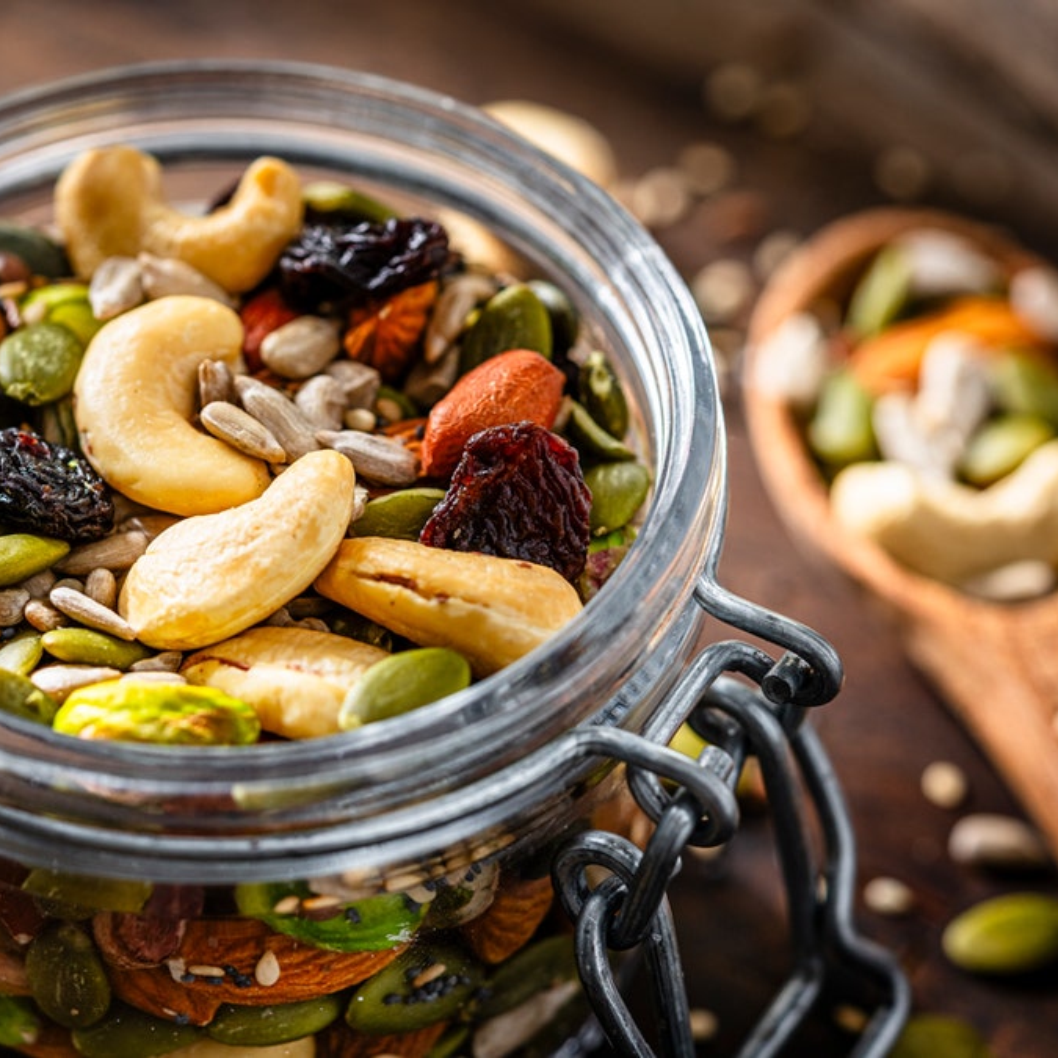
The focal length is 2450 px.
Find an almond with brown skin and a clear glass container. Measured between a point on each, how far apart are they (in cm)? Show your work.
Almond with brown skin: at (239, 972), depth ≈ 20.4 cm
Clear glass container: at (210, 833), depth ≈ 19.1 cm
Difference across the image ≈ 1.3 cm
Depth difference = 20.4 - 19.1 = 1.3 cm
Straight-line distance = √(difference across the image² + depth difference²) = √(1.3² + 1.3²) = 1.8 cm
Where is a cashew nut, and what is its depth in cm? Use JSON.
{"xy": [975, 516], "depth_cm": 28.7}
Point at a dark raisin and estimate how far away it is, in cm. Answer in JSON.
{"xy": [359, 262], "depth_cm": 22.1}
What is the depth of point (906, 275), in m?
0.308
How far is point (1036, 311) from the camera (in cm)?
30.6
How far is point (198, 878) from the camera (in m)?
0.194
